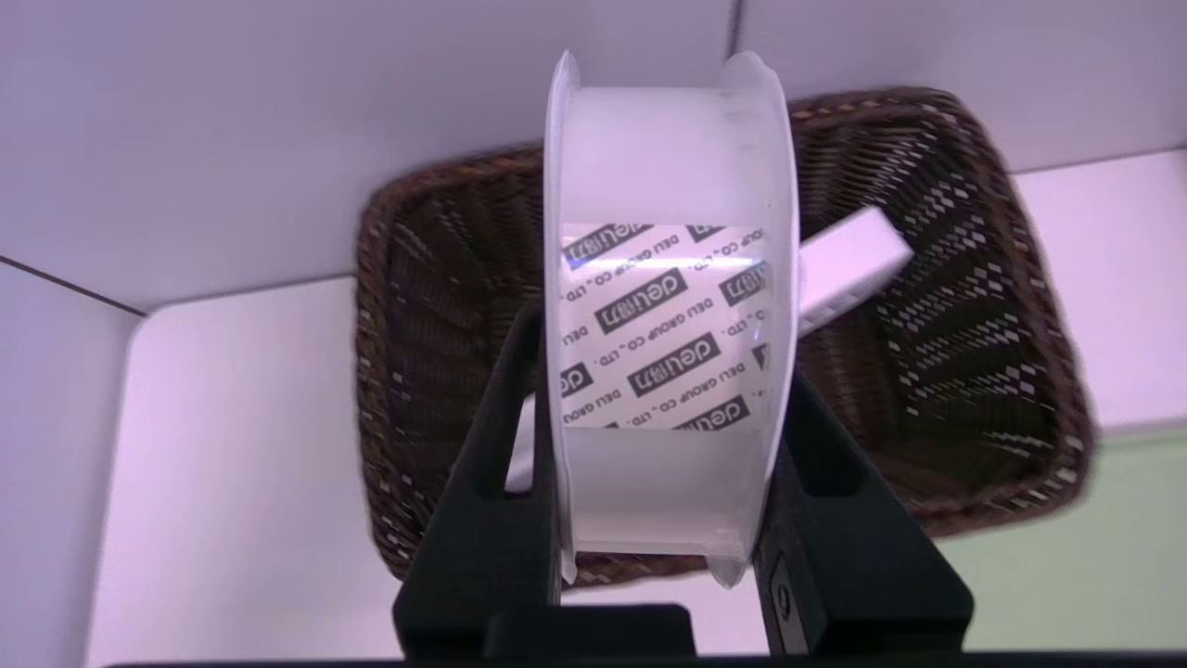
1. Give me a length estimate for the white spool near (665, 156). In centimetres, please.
7.7 cm
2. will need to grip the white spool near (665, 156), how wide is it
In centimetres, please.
3.4 cm
